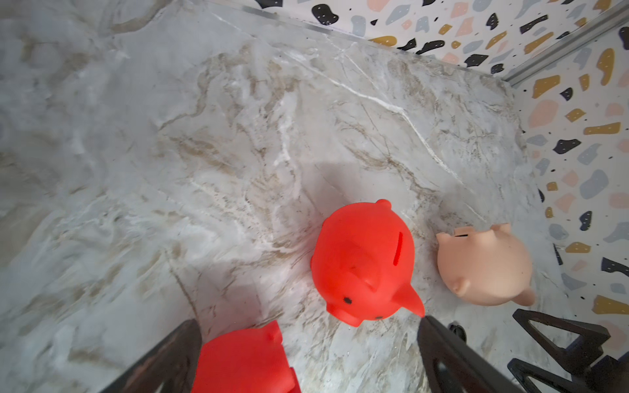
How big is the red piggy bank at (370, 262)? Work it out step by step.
Actual span ≈ 10.2 cm
Edge pixels: (312, 272), (414, 256)
Span in pixels = sqrt((414 - 312)^2 + (272 - 256)^2) = 103 px
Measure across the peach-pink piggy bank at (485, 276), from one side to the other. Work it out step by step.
Actual span ≈ 9.4 cm
Edge pixels: (482, 232), (488, 305)
Span in pixels = sqrt((488 - 482)^2 + (305 - 232)^2) = 73 px
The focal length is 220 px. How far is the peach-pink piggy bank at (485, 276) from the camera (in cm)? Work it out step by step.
Depth = focal length * actual span / span in pixels = 220 * 9.4 / 73 = 28.3 cm
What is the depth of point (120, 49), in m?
0.235
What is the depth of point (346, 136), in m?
0.334
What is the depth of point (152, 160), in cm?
22.8
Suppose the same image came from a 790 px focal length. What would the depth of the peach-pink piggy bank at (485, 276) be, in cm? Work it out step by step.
Depth = focal length * actual span / span in pixels = 790 * 9.4 / 73 = 101.7 cm
